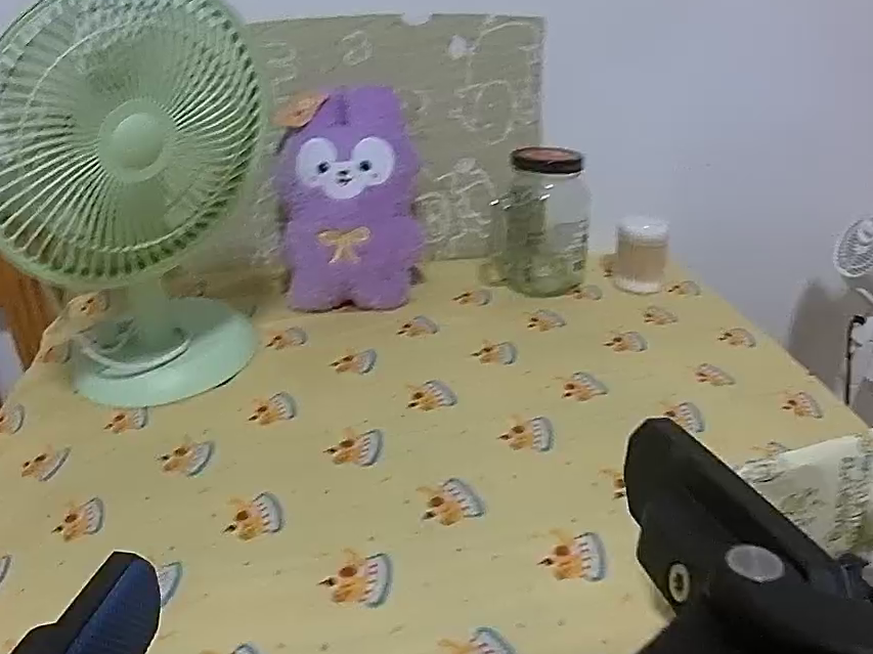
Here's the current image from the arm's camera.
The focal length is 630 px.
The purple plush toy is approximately one hundred twenty-five millimetres in width.
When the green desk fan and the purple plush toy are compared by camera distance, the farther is the purple plush toy.
